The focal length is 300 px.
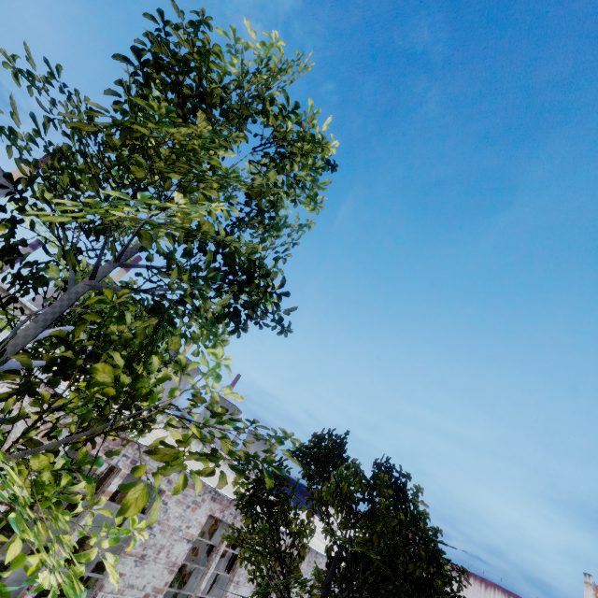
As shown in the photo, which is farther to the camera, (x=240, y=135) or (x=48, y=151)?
(x=48, y=151)

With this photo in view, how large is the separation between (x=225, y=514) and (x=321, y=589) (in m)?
4.61

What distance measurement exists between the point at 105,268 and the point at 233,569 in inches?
584

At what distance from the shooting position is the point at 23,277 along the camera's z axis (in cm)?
400

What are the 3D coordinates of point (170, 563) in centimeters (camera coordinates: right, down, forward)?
(-428, 882, 995)

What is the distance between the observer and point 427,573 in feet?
23.2

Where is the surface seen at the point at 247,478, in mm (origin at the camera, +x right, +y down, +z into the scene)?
(-1447, 5019, 8344)

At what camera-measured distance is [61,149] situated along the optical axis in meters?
3.56

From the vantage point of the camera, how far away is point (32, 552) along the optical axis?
1141 centimetres

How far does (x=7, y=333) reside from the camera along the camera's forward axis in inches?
464

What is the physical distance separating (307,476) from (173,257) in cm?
909

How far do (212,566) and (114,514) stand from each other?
4.27 m

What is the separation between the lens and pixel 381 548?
23.3ft

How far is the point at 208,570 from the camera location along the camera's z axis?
11.4 meters

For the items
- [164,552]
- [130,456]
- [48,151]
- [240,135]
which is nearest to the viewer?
[240,135]

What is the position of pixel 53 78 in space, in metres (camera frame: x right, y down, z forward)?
(-2.27, -2.04, 2.77)

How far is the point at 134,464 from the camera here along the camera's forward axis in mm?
8664

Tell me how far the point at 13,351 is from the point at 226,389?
2467 millimetres

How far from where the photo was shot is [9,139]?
268 cm

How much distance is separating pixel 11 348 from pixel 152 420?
2097 mm

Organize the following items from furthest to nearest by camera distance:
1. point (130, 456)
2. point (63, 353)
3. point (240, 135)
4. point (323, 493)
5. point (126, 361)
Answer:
point (130, 456) > point (323, 493) > point (126, 361) > point (240, 135) > point (63, 353)

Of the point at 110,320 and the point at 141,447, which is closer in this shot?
the point at 110,320
